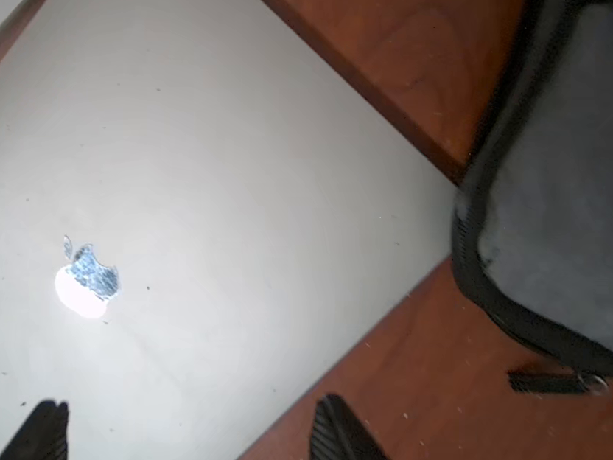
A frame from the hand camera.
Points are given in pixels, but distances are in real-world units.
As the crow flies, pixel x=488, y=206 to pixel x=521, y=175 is 1.6 centimeters.
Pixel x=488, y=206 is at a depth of 20.6 centimeters.
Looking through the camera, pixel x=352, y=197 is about 23.5 centimeters away.
